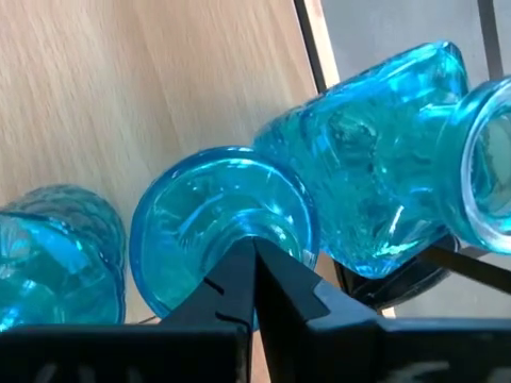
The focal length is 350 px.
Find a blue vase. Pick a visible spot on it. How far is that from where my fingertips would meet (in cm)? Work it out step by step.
Where the fingertips would meet: pixel (255, 250), depth ≈ 10.9 cm
Blue vase: pixel (417, 154), depth ≈ 10.0 cm
Forward = object depth − fingertip depth = 10.0 − 10.9 = -0.9 cm
Right of the fingertips ≈ 4.6 cm
Down from the fingertips ≈ -2.9 cm
Distance = √(forward² + right² + down²) = √((-0.9)² + 4.6² + (-2.9)²) = 5.5 cm
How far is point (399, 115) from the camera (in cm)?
11.0
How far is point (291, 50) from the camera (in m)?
0.202
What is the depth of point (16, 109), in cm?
16.9
